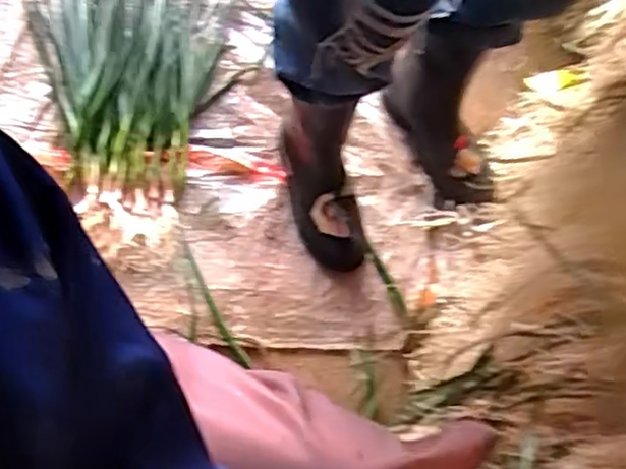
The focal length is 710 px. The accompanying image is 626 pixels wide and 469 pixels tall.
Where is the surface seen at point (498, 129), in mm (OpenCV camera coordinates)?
(243, -141, 1023)

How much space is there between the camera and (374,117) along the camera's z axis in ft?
3.392

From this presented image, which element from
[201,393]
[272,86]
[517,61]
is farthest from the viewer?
[517,61]

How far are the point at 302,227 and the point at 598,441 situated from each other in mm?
517

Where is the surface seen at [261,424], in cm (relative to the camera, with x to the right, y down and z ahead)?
(-3.2, 11.2, 41.9)

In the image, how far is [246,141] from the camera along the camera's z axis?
98.5 cm

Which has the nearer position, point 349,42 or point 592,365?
point 592,365

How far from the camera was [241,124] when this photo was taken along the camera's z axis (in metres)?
0.989

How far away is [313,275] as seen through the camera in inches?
36.59

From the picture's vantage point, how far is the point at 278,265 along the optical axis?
923 millimetres

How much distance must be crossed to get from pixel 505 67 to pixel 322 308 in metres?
0.475

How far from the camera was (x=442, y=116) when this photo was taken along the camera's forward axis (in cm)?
97.4

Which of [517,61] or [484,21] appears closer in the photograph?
[484,21]

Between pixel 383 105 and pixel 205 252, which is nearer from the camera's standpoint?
pixel 205 252

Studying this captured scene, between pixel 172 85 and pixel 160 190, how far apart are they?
16.8cm

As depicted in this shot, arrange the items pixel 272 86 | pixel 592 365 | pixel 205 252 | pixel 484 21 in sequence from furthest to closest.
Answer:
pixel 272 86 > pixel 205 252 > pixel 484 21 > pixel 592 365

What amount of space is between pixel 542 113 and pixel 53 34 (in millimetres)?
655

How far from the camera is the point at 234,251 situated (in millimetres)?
920

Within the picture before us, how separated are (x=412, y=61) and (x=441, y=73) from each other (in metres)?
0.042

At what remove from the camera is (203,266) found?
0.906 m

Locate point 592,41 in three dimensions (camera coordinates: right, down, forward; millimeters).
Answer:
(293, -206, 830)

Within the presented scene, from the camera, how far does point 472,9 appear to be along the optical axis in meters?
0.762

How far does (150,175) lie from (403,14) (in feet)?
1.490
